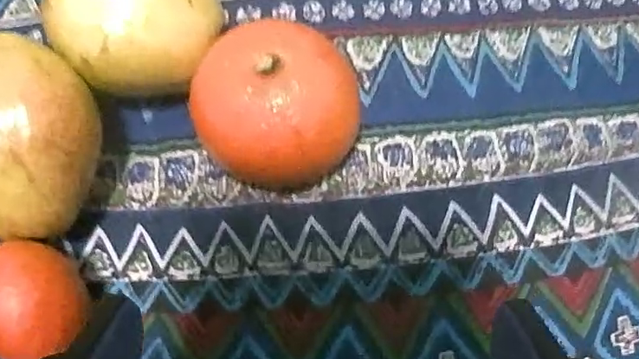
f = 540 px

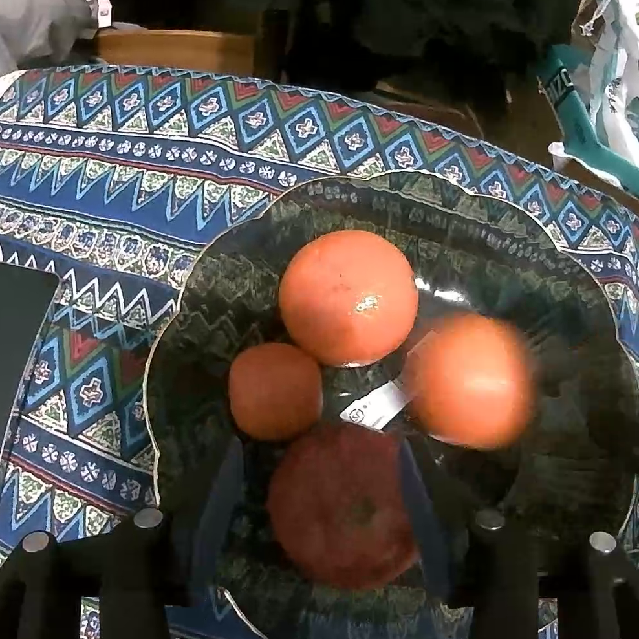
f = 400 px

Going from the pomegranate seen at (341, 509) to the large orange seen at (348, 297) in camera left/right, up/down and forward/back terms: 0.4 cm right, 7.9 cm up and 3.5 cm forward.
